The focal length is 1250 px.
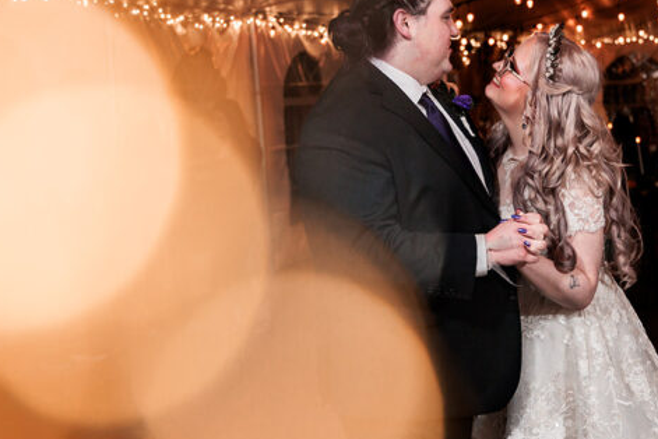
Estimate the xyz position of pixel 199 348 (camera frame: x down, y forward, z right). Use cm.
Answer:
(78, 749, -78)

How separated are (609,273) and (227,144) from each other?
6107mm

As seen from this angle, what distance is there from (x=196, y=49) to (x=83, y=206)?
4.64 feet

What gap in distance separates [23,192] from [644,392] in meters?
5.68

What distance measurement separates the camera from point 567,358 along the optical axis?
2793 millimetres

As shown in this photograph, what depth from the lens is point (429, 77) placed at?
2.60 m

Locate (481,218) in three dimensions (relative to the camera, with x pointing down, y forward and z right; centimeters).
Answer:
(0, 259, 32)

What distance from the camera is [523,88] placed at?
2.90 metres

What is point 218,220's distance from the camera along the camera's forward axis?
8.94 metres

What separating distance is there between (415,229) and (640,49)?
1374 cm

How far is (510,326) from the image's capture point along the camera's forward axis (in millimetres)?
2560

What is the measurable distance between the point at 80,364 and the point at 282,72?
4.16 m

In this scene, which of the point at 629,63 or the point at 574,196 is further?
the point at 629,63

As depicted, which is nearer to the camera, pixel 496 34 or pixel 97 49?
pixel 97 49

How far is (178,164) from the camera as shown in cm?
884

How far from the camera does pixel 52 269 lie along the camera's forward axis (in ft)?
26.7

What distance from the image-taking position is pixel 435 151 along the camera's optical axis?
2516mm

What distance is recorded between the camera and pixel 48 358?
7.31 meters

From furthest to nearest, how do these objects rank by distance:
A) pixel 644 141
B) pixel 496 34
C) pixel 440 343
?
pixel 496 34, pixel 644 141, pixel 440 343

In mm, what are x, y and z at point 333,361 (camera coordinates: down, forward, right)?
(294, 2587, 9)

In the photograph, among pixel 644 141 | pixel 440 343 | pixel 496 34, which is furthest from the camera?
pixel 496 34

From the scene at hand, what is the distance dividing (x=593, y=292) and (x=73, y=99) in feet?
19.8

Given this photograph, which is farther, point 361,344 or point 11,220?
point 11,220
